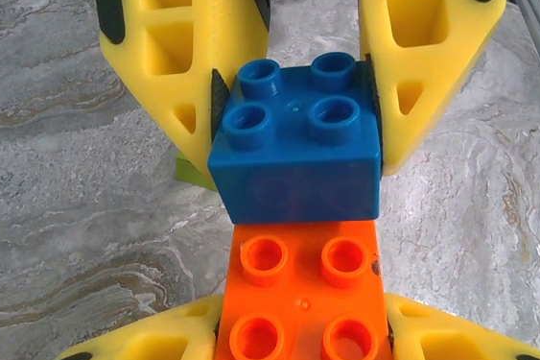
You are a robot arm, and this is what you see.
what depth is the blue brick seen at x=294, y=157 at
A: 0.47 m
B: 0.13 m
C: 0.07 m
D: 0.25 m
C
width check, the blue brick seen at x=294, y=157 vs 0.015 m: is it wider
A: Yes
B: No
A
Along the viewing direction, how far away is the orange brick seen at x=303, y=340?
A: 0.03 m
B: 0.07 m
B
